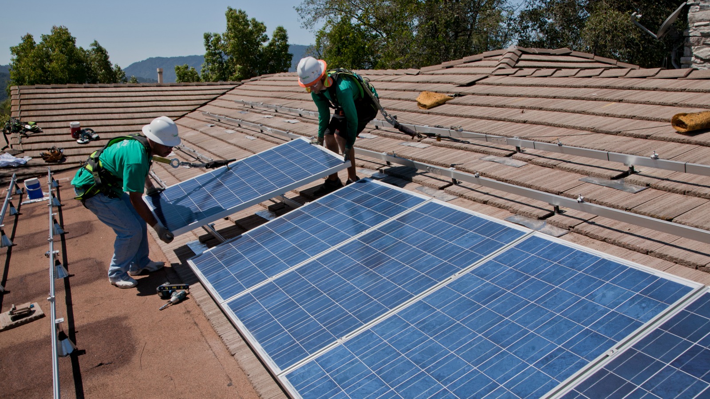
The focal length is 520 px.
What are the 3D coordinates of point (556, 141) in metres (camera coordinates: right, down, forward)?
(2.53, -0.73, 6.53)

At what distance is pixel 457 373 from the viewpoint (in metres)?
2.98

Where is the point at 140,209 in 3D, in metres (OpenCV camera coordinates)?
(-2.40, 0.12, 5.82)

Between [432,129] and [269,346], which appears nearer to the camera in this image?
[269,346]

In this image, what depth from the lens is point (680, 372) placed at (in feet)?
8.48

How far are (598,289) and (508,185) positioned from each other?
7.33 feet

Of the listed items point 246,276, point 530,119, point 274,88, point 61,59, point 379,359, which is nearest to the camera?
point 379,359

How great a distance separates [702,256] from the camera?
3695 millimetres

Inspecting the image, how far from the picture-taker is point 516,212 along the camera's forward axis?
5.07 metres

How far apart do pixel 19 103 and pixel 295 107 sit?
10.9m

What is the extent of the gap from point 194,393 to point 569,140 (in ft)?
16.9

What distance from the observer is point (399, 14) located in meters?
44.2

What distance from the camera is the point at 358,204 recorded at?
5.61m

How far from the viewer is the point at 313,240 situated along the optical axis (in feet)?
16.8

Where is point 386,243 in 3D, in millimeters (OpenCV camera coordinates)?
(278, 392, 4613)

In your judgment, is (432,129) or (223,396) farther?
(432,129)

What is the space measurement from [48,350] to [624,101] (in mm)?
7670

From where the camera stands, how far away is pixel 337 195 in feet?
19.6

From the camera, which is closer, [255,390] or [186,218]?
[255,390]

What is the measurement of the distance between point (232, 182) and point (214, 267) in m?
1.89

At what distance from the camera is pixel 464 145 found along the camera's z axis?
7.36 meters

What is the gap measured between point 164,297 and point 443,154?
158 inches

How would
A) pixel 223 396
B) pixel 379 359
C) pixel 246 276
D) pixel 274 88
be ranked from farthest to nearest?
pixel 274 88, pixel 246 276, pixel 223 396, pixel 379 359
